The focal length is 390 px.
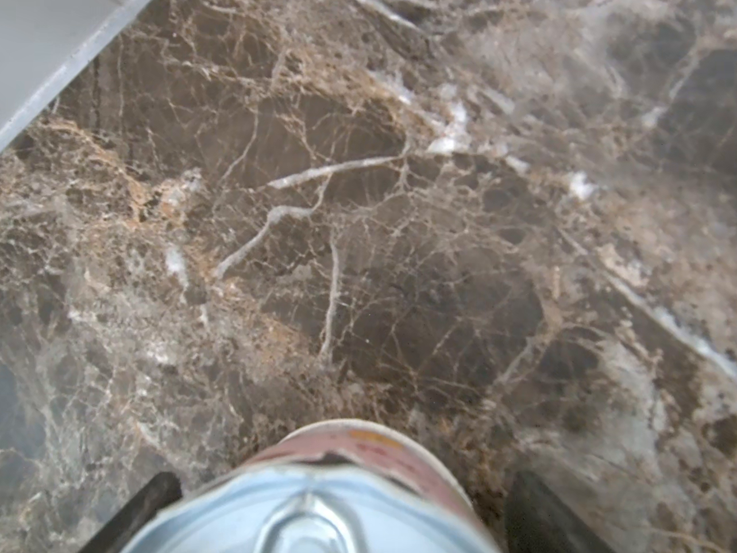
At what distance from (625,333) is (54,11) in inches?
10.82

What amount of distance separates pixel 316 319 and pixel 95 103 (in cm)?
11.9

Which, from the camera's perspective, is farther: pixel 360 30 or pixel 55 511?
pixel 360 30

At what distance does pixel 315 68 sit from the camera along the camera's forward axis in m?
0.141

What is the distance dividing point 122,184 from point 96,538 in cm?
10.8

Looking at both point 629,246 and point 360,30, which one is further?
point 360,30

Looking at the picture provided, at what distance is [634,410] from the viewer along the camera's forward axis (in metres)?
0.112

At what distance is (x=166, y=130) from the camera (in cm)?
13.8

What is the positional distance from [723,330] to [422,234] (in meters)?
0.087

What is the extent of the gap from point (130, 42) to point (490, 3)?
0.458 ft

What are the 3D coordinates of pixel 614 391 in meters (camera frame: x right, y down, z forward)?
(0.068, 0.030, 0.113)

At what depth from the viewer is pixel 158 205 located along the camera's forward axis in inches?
5.18

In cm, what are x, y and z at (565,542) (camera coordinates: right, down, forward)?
(3.6, 4.6, 7.4)

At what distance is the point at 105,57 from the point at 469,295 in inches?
6.42

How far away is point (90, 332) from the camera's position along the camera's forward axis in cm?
12.2

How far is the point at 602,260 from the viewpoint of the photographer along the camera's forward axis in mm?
122

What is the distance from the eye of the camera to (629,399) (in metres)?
0.113

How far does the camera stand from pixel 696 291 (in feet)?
0.390

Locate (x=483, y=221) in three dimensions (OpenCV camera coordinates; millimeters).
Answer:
(36, -16, 126)

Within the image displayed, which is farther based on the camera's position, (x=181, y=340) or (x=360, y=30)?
(x=360, y=30)

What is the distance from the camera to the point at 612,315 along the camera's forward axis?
118mm
